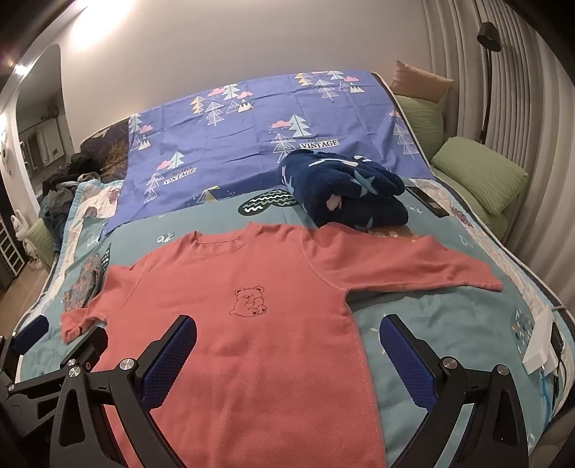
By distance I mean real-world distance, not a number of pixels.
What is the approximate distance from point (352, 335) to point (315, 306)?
5.7 cm

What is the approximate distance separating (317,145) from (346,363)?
0.840 meters

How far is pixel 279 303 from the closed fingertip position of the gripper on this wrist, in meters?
0.145

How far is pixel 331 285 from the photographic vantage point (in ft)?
0.901

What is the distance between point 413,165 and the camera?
0.824 m

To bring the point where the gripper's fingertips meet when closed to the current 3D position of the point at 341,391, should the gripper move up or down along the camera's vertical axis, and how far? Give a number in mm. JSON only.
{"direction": "down", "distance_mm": 95}

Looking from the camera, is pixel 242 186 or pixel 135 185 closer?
pixel 242 186

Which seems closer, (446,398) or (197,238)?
(446,398)

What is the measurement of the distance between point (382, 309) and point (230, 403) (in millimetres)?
204

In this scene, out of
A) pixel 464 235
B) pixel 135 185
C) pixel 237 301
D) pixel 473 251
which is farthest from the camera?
pixel 135 185

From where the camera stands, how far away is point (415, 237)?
1.185 feet

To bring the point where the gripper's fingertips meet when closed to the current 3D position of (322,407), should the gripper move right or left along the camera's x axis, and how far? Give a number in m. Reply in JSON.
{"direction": "right", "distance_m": 0.030}

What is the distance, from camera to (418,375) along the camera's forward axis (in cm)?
6.5

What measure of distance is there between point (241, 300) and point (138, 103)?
146.9 centimetres

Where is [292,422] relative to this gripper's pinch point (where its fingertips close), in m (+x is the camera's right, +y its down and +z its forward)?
(0.002, 0.116, 0.028)

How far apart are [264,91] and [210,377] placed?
1.220m

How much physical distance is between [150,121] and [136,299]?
115.6 centimetres

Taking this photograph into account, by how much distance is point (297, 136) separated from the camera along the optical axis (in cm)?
85.4

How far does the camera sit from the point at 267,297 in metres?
0.282

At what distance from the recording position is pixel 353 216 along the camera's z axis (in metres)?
0.366

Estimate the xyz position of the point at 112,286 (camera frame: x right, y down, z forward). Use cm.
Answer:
(-36.5, 6.9, 34.7)

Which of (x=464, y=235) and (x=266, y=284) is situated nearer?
(x=266, y=284)

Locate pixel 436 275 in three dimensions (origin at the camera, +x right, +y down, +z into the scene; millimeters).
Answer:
(221, 35, 278)

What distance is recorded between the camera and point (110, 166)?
0.919 m

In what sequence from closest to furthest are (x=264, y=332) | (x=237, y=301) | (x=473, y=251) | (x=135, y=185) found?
(x=264, y=332), (x=237, y=301), (x=473, y=251), (x=135, y=185)

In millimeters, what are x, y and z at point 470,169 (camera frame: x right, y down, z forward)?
(853, -393, 727)

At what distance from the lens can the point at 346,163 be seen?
36.5 centimetres
